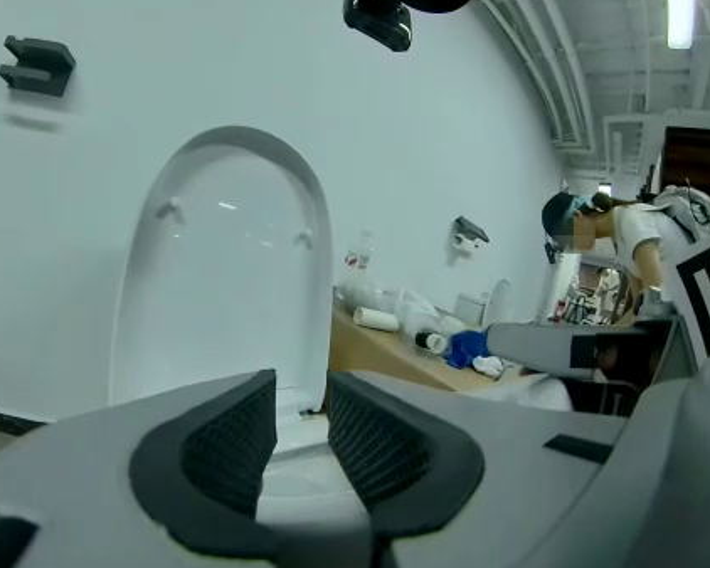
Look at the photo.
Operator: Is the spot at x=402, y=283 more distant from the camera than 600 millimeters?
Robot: yes
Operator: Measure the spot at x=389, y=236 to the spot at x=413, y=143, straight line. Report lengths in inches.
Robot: The estimated distance from the spot at x=413, y=143 to the spot at x=389, y=236 is 15.7 inches.
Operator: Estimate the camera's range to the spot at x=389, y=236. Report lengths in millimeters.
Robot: The depth of the spot at x=389, y=236 is 991 millimeters.
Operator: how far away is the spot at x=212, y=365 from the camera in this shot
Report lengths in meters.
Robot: From the viewpoint of this photo, the spot at x=212, y=365 is 0.393 meters away.
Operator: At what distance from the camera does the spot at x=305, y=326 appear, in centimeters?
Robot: The spot at x=305, y=326 sits 51.7 centimeters from the camera.
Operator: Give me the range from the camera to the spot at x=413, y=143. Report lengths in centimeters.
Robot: The spot at x=413, y=143 is at a depth of 96.2 centimeters.
